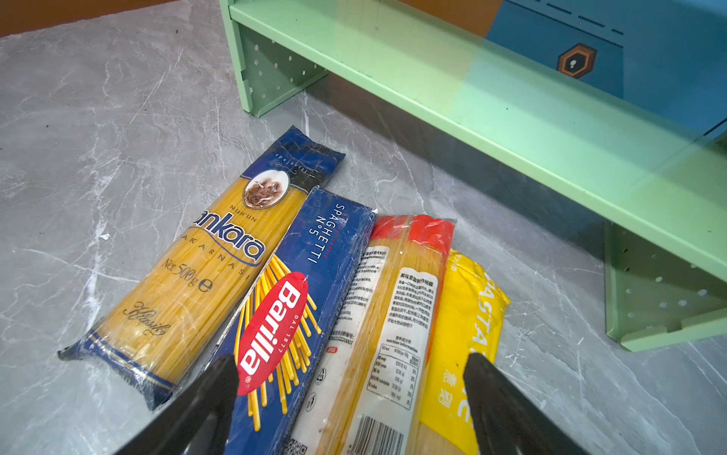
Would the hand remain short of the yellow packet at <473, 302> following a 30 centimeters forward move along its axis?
no
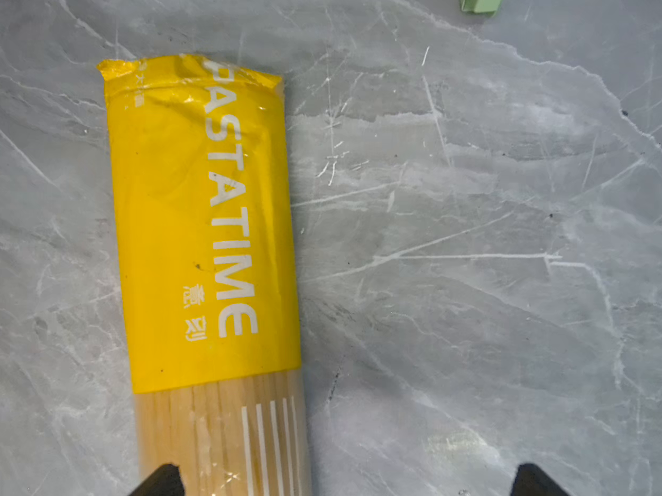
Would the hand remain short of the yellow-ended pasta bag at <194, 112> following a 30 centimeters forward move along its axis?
no
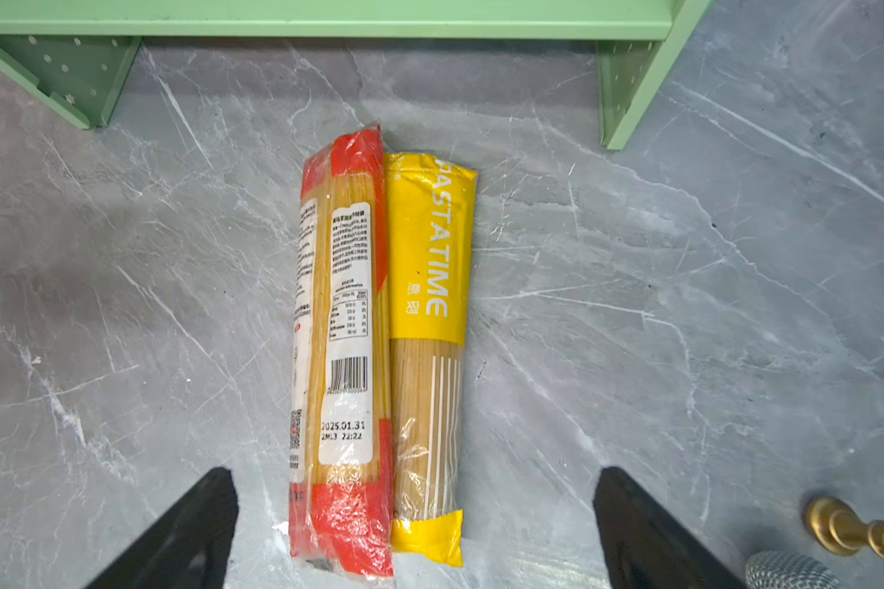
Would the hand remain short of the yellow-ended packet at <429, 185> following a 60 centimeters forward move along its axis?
no
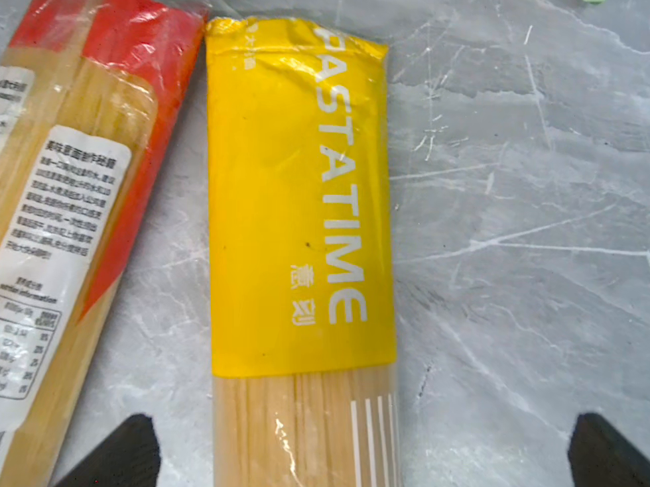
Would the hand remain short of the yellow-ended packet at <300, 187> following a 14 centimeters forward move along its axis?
no
